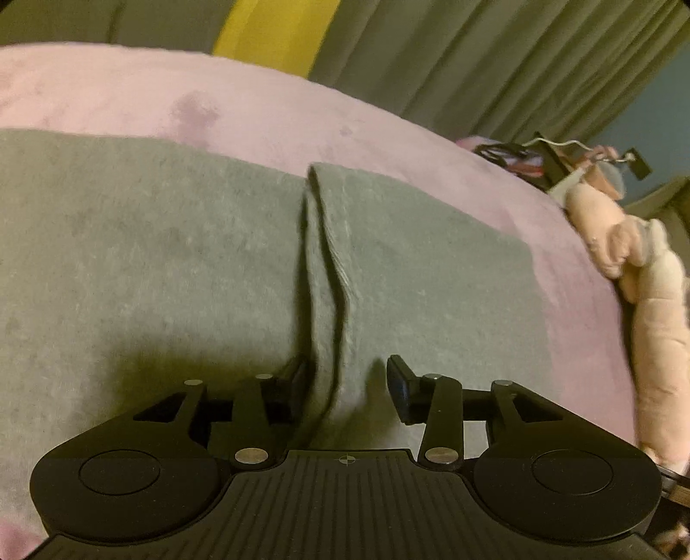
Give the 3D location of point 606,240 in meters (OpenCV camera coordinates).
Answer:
(0.532, -0.094, 0.506)

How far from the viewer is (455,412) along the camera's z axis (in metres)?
0.081

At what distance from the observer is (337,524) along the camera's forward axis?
4.4 cm

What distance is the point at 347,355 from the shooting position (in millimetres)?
149

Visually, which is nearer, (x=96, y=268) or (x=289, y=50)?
(x=96, y=268)

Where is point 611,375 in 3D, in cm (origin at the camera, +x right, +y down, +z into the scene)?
(40.3, 13.7, 36.0)

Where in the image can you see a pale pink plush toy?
[647,276]

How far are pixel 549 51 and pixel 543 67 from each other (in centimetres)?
8.2

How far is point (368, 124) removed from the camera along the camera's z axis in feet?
1.175

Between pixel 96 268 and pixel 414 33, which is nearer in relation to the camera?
pixel 96 268

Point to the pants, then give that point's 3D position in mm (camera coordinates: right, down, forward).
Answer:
(173,267), at (-84, -9, 140)

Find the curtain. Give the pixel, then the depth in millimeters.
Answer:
[475, 56], 880 millimeters

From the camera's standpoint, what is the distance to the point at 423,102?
3.428ft

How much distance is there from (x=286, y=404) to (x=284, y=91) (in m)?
0.333

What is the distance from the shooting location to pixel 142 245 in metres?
0.136

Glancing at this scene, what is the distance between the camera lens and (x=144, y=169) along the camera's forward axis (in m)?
0.147

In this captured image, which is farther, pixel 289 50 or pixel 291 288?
pixel 289 50

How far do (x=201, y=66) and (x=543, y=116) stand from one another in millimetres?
1431

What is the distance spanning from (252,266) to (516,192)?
497 millimetres

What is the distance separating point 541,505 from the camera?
0.136 ft

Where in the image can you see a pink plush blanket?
[302,116]
